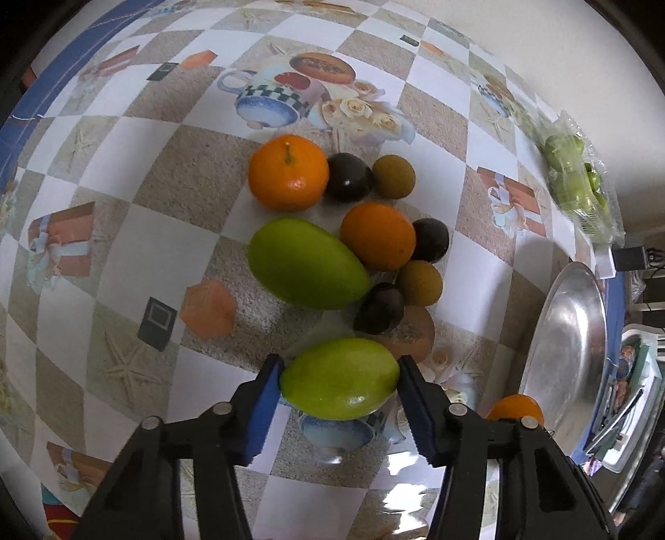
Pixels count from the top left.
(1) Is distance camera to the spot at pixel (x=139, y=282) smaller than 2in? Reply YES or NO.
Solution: NO
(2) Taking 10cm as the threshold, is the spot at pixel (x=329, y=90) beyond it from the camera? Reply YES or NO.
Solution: YES
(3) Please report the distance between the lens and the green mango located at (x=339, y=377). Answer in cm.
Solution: It's about 10.0cm away.
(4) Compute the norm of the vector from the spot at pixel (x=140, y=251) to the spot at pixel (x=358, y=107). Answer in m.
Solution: Best guess: 0.166m.
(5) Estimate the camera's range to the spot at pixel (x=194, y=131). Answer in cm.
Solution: Around 11.8cm.
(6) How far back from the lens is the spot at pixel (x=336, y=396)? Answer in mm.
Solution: I'd estimate 99mm.
